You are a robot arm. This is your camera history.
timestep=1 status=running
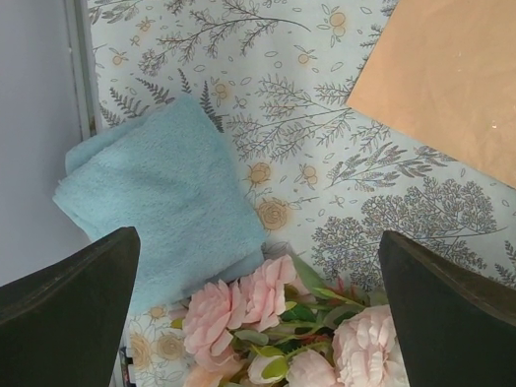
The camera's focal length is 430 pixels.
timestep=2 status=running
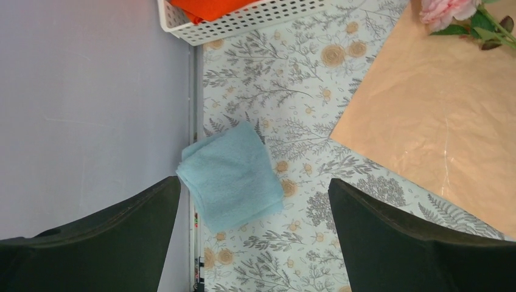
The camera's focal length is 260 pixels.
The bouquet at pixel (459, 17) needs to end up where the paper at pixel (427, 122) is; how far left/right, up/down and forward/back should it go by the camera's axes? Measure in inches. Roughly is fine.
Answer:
1 inch left, 6 inches down, 2 inches forward.
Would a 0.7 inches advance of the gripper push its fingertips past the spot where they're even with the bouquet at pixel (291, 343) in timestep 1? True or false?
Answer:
False.
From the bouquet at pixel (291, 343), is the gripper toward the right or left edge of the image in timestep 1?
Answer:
Left.
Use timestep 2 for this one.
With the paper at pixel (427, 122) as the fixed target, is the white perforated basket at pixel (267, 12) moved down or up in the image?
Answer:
Down.
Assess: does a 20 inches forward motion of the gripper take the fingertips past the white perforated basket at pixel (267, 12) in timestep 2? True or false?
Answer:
True.
